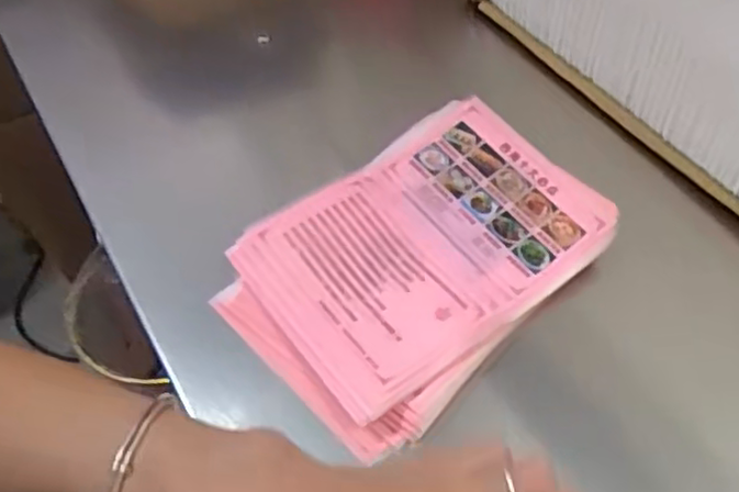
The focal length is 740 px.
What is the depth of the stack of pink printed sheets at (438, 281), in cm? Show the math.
Edges: (283, 382), (525, 140)
Real size ≈ 18.3 cm
Size in the image = √((525 − 283)² + (382 − 140)²) = 342 px
Depth = focal length × real size ÷ size in the image = 740 × 18.3 ÷ 342 = 39.6 cm
